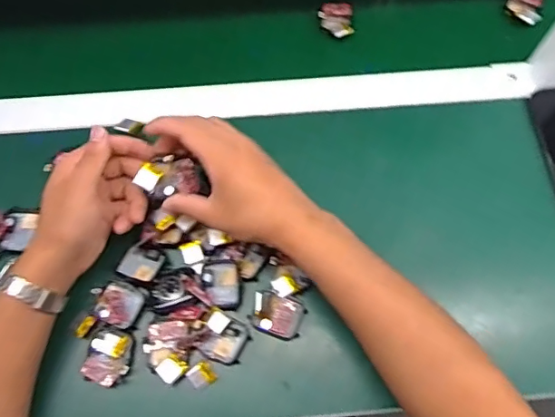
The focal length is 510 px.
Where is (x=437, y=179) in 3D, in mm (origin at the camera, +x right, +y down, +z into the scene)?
(194, -36, 623)

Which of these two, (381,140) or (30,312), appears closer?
(30,312)

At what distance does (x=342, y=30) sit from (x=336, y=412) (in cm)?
38.9

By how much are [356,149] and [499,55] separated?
0.189 m

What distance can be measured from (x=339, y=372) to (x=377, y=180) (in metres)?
0.269

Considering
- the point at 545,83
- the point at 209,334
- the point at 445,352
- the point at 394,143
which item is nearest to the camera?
the point at 445,352

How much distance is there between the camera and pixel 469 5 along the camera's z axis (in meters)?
0.588

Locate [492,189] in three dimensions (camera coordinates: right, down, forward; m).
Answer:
(0.252, -0.022, 0.603)

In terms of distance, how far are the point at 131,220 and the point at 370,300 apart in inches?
8.48

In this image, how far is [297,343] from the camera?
1.497ft

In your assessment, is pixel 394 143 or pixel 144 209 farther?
pixel 394 143

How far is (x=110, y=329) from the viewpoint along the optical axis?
1.480 feet

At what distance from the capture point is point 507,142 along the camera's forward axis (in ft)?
1.923

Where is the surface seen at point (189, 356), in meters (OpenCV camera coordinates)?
(-0.077, 0.129, 0.448)

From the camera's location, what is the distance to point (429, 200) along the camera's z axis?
0.631 m

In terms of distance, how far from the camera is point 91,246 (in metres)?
0.440

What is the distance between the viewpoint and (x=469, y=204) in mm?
616

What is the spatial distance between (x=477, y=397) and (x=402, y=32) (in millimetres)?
398

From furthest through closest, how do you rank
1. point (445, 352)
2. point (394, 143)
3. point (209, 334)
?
point (394, 143)
point (209, 334)
point (445, 352)

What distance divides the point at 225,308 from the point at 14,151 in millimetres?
278

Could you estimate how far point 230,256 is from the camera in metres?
0.470

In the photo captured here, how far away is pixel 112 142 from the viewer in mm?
438

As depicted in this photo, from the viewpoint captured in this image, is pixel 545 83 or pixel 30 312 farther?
pixel 545 83
